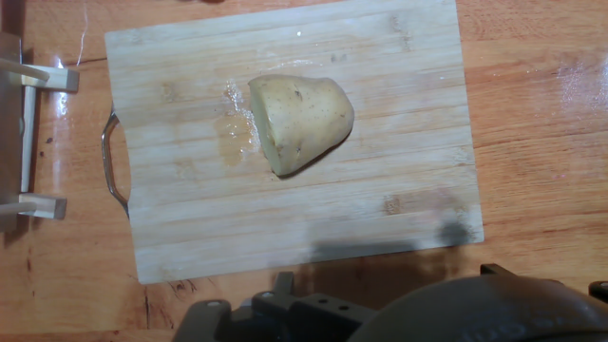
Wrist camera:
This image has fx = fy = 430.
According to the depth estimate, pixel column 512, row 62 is 0.424 m from the camera.
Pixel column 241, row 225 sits 0.413 m from the camera.
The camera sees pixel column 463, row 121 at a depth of 0.410 m.
